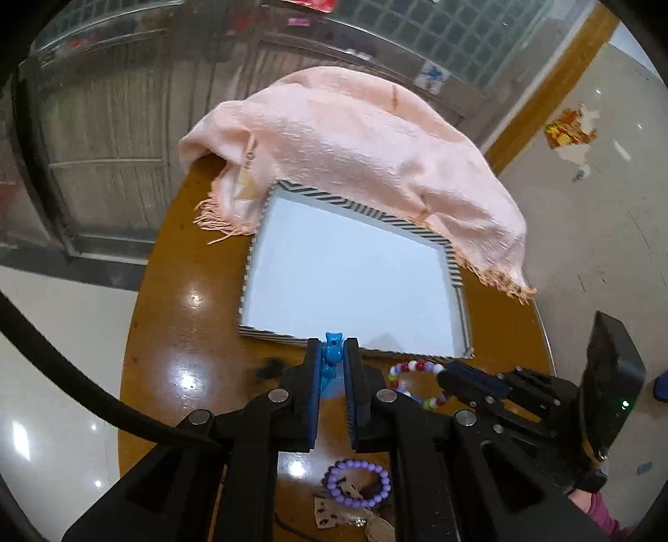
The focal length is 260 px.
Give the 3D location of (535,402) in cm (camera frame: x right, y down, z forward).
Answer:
(16.3, 10.0, 14.2)

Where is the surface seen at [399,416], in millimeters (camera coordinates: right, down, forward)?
(19, 41, 67)

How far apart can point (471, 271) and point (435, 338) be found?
22.3 cm

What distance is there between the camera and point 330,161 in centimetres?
36.3

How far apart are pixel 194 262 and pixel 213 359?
0.12 meters

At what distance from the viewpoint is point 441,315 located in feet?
1.29

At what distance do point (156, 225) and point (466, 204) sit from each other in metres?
1.07

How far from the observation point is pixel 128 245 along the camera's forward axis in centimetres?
89.7

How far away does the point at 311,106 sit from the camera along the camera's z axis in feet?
1.16

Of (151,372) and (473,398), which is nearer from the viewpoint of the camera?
(473,398)

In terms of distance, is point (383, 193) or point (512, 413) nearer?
point (512, 413)

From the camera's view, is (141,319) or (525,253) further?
(525,253)

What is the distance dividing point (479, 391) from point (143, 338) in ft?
1.07

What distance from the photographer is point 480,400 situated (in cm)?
15.1

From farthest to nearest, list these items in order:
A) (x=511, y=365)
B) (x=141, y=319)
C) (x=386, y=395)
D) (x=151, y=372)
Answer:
(x=511, y=365) → (x=141, y=319) → (x=151, y=372) → (x=386, y=395)

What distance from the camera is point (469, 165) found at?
0.48 m

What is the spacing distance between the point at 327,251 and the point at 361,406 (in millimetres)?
302

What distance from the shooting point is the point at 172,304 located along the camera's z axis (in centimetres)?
25.2

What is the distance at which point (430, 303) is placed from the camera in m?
0.40

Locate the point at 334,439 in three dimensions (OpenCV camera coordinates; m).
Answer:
(0.000, 0.178, 0.245)

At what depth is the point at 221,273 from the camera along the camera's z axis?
0.968ft

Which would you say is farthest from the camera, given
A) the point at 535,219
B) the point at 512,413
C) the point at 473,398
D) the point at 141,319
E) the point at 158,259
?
the point at 535,219

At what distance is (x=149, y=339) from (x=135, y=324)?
0.03 meters
